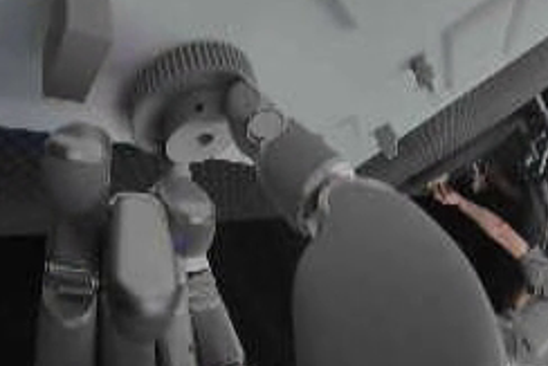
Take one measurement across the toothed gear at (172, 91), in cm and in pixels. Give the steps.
Real size ≈ 4.7 cm
Opposite edges: (133, 120), (235, 47)
Apparent size = √((235 − 133)² + (120 − 47)²) = 125 px
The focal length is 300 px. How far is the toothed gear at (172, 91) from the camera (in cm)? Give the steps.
Distance = focal length × real size / apparent size = 300 × 4.7 / 125 = 11.3 cm
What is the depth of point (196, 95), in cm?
11.4
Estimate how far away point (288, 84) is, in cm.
16.2
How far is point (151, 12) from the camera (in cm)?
9.3
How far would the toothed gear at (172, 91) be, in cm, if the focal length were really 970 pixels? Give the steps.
Distance = focal length × real size / apparent size = 970 × 4.7 / 125 = 36.5 cm
